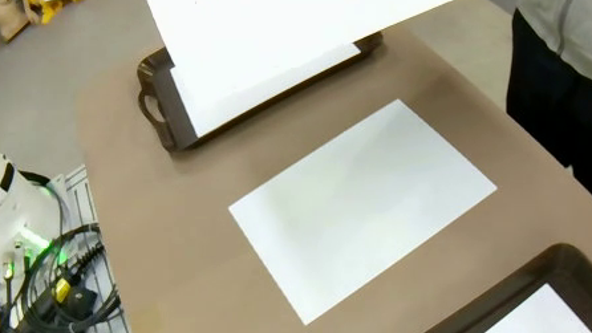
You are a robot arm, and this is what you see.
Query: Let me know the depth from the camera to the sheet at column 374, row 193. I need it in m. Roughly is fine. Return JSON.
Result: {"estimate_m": 0.62}
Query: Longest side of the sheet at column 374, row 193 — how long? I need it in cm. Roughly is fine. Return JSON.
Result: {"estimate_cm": 29}
